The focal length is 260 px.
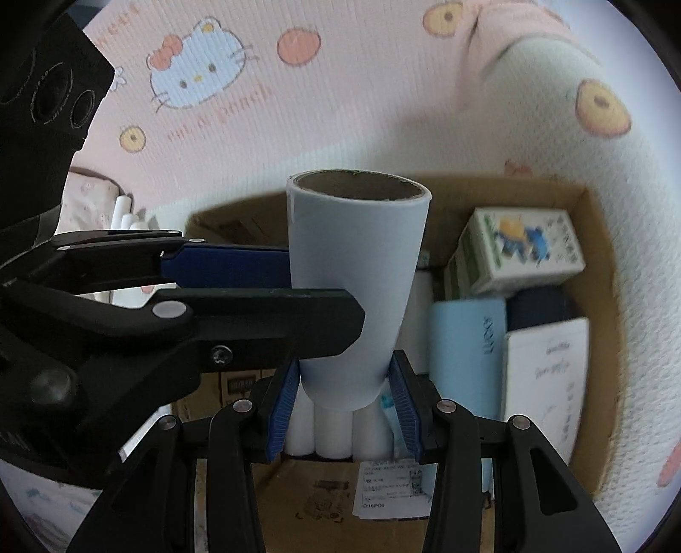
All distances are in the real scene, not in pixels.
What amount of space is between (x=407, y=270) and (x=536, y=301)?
5.16 inches

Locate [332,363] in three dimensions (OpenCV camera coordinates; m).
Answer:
(-0.002, 0.030, 0.100)

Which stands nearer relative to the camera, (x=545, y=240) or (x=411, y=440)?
(x=411, y=440)

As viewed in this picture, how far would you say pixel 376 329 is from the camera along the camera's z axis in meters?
0.091

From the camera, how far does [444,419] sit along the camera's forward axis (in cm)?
6.9

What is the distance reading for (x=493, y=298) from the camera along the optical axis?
0.157 metres

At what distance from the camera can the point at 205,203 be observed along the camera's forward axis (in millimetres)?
419

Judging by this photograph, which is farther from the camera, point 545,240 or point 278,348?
point 545,240

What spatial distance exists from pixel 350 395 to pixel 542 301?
0.146m

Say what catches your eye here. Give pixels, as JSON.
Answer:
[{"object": "white rolls", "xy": [327, 430]}]

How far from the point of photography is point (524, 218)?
13.6 centimetres

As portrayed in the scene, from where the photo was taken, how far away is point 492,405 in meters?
0.137

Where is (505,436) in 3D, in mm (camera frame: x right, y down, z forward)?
(53, 47, 60)

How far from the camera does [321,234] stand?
73mm

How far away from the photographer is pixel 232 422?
0.066 m

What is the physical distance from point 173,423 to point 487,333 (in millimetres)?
176

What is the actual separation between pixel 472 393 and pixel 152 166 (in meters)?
0.613
